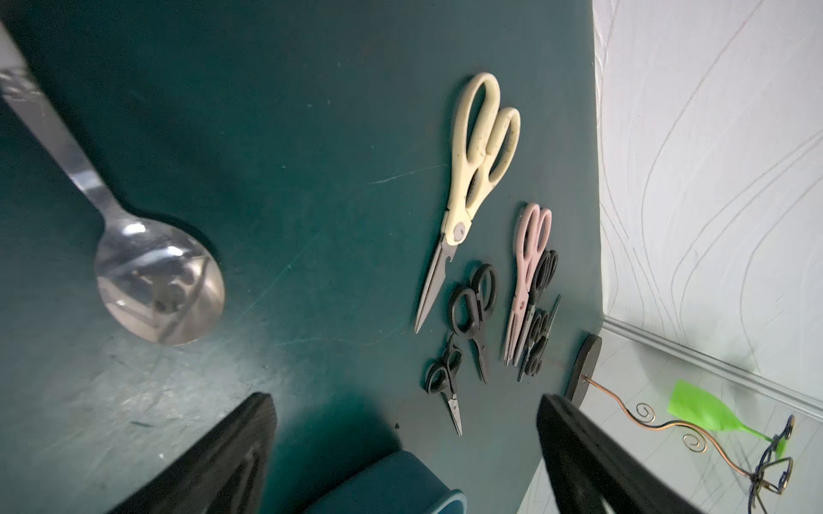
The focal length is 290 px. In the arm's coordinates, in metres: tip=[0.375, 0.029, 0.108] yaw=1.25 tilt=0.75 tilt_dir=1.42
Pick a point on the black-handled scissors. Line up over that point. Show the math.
Black-handled scissors: at (478, 302)
Spot straight below the gripper: (293, 301)
Gap right in the image ~ 0.174 m
Gap up in the image ~ -0.066 m
Image right, in the arm's axes = (cos(yaw), sin(yaw)) = (cos(1.25), sin(1.25)) = (0.315, 0.949)
Image up, in the arm's axes = (-sin(yaw), cos(yaw)) = (-0.949, 0.315)
Move = gap right * image right + gap up * image up = 0.174 * (0.315, 0.949) + (-0.066) * (-0.949, 0.315) = (0.117, 0.144) m
New position = tip + move = (0.375, 0.029) + (0.117, 0.144) = (0.492, 0.173) m
Distance to move = sqrt(0.117**2 + 0.144**2) = 0.186 m
Lined up before the move (within 0.02 m)? 0.186 >= 0.02, so no
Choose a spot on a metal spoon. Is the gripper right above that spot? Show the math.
Metal spoon: at (155, 270)
Spot straight below the gripper: (293, 301)
Gap right in the image ~ -0.052 m
Gap up in the image ~ 0.036 m
Image right, in the arm's axes = (cos(yaw), sin(yaw)) = (cos(1.25), sin(1.25)) = (0.315, 0.949)
Image up, in the arm's axes = (-sin(yaw), cos(yaw)) = (-0.949, 0.315)
Move = gap right * image right + gap up * image up = -0.052 * (0.315, 0.949) + 0.036 * (-0.949, 0.315) = (-0.051, -0.038) m
New position = tip + move = (0.375, 0.029) + (-0.051, -0.038) = (0.324, -0.009) m
Distance to move = sqrt((-0.051)**2 + (-0.038)**2) = 0.064 m
Lined up (within 0.02 m)? 0.064 >= 0.02, so no
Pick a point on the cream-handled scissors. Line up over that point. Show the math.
Cream-handled scissors: at (476, 179)
Spot straight below the gripper: (293, 301)
Gap right in the image ~ 0.156 m
Gap up in the image ~ 0.050 m
Image right, in the arm's axes = (cos(yaw), sin(yaw)) = (cos(1.25), sin(1.25)) = (0.315, 0.949)
Image up, in the arm's axes = (-sin(yaw), cos(yaw)) = (-0.949, 0.315)
Move = gap right * image right + gap up * image up = 0.156 * (0.315, 0.949) + 0.050 * (-0.949, 0.315) = (0.002, 0.164) m
New position = tip + move = (0.375, 0.029) + (0.002, 0.164) = (0.377, 0.193) m
Distance to move = sqrt(0.002**2 + 0.164**2) = 0.164 m
Lined up before the move (within 0.02 m)? 0.164 >= 0.02, so no
